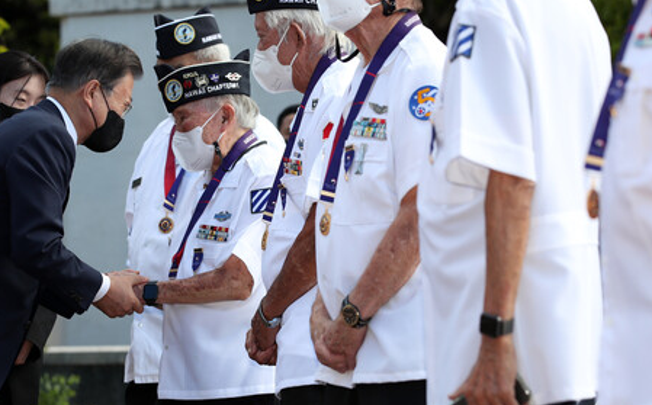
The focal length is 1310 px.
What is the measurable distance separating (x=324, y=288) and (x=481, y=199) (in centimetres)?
118

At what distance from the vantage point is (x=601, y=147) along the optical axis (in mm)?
2841

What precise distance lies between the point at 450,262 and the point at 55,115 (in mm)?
2490

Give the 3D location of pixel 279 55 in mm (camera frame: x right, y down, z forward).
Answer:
(-193, -609, 5442)

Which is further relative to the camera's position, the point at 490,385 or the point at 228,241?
the point at 228,241

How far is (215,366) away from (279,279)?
1.06 meters

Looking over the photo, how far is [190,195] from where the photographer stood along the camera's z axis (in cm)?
605

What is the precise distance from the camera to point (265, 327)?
16.3ft

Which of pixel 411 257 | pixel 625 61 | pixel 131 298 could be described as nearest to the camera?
pixel 625 61

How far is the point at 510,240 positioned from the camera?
305 cm

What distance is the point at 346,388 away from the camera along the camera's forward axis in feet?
13.7

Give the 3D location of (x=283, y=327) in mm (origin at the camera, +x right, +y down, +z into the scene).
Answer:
(-154, 458, 4810)

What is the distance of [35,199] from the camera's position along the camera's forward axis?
491 cm

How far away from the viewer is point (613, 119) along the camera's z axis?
2.73 m

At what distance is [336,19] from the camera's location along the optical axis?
177 inches

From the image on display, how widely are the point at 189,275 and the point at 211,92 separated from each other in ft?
2.78

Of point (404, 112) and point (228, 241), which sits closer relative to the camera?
point (404, 112)

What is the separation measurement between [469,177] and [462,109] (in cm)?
17

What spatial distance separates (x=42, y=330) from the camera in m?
5.31

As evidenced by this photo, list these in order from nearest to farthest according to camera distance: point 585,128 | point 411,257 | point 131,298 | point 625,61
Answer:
point 625,61 → point 585,128 → point 411,257 → point 131,298

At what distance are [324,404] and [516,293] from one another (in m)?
1.52

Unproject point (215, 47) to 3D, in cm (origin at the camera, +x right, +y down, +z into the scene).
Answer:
(-54, -75, 636)

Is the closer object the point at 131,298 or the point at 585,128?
the point at 585,128
